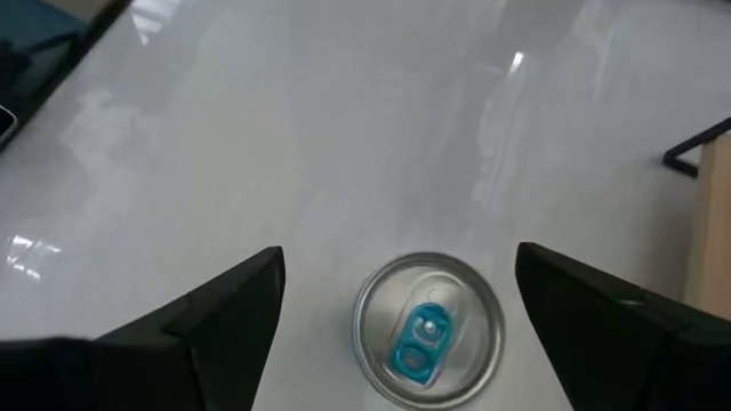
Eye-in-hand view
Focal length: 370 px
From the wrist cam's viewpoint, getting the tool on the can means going down.
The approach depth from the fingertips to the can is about 9mm.
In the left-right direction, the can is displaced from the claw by 11mm to the right.
